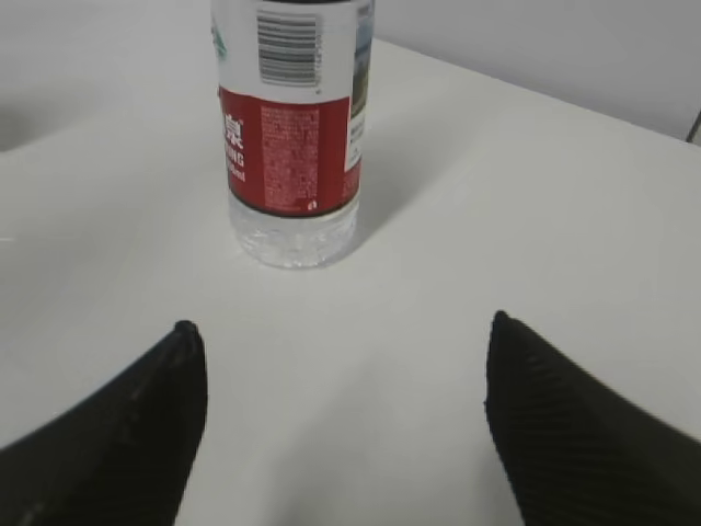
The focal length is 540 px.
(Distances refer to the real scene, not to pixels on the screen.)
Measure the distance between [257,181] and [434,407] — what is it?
11.3cm

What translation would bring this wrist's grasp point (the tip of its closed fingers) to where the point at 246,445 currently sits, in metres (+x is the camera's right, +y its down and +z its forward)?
(-0.035, 0.045, 0.066)

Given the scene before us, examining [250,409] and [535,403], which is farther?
[250,409]

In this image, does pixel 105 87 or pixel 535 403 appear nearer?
pixel 535 403

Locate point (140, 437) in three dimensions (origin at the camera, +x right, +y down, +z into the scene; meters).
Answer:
(-0.033, 0.030, 0.084)

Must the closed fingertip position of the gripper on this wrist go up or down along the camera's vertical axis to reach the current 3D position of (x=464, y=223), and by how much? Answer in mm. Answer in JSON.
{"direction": "up", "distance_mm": 36}

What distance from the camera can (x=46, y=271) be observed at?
0.802ft

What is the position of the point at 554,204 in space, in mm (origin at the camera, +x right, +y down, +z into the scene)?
(116, -22, 310)

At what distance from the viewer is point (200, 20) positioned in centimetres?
50.4

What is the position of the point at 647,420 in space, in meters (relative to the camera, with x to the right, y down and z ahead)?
(0.044, 0.026, 0.080)

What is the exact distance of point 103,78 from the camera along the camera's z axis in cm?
39.8

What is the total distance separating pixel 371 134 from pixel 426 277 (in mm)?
139

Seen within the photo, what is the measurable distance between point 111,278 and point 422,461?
0.512ft

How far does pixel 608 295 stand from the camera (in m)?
0.256

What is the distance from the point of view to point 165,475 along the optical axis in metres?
0.095

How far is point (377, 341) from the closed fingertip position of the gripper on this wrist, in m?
0.106

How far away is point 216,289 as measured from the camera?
9.54 inches

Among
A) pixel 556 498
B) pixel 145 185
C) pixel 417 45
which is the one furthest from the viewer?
pixel 417 45

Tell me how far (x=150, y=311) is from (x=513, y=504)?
159 mm

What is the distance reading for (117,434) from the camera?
7.6cm

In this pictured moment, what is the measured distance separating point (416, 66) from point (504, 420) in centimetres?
38.9

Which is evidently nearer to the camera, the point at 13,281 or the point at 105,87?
the point at 13,281

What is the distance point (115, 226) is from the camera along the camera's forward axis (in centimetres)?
27.1

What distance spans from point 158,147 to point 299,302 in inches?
6.20

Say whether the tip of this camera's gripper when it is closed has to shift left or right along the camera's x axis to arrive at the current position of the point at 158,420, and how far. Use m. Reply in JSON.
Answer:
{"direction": "left", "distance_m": 0.032}

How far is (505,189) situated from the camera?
12.59 inches

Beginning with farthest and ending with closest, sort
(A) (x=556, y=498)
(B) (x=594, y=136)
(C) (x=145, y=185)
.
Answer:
(B) (x=594, y=136) → (C) (x=145, y=185) → (A) (x=556, y=498)
